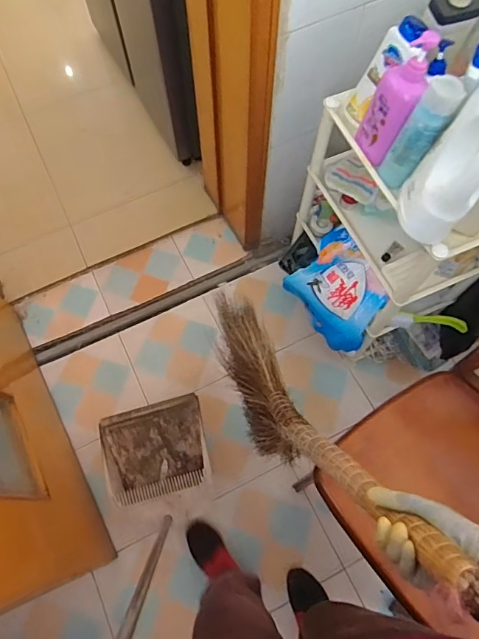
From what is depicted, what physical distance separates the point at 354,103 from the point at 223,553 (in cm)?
106.8

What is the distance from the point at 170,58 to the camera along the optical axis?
1210 millimetres

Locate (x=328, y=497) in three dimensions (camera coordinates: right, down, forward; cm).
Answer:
(16.2, 32.8, 83.9)

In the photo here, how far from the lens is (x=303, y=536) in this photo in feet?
3.948

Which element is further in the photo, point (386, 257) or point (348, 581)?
point (348, 581)

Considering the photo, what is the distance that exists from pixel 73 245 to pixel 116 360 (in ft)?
1.407

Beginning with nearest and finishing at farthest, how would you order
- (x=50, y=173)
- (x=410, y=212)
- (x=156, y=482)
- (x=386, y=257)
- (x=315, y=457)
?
(x=315, y=457), (x=410, y=212), (x=386, y=257), (x=156, y=482), (x=50, y=173)

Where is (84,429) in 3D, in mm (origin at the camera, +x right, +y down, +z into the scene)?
(-451, 315, 1289)

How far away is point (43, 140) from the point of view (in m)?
1.689

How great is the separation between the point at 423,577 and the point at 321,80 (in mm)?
993

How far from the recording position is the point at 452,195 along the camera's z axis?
2.294 ft

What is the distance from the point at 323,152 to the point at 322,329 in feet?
1.537

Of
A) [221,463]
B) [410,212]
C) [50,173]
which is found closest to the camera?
[410,212]

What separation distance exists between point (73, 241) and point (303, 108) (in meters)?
0.860

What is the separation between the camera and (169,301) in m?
1.456

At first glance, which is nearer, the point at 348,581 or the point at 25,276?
the point at 348,581

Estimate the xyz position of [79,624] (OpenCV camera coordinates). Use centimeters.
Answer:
(-39.6, 75.1, 110.8)

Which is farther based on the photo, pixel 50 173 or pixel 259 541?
pixel 50 173

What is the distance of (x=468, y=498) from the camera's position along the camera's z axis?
895mm

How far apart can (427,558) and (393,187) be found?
64.9 cm

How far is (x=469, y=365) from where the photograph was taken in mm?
921

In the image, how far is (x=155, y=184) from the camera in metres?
1.613

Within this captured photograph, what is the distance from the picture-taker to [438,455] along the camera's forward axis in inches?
36.27
